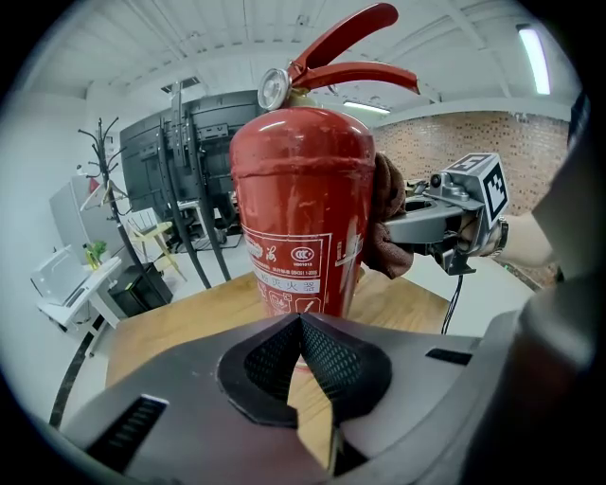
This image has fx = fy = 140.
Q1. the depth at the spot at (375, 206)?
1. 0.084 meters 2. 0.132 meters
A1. 2

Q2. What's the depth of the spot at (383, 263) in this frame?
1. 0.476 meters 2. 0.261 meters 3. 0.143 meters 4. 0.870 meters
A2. 3

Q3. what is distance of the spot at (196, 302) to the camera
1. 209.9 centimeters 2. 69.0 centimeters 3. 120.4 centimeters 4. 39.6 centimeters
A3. 4

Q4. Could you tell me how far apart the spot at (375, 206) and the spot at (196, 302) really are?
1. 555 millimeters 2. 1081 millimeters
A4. 1

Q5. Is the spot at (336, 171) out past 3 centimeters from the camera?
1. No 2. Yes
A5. 2

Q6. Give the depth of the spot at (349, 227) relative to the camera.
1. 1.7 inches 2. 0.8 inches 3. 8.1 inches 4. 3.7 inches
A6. 4

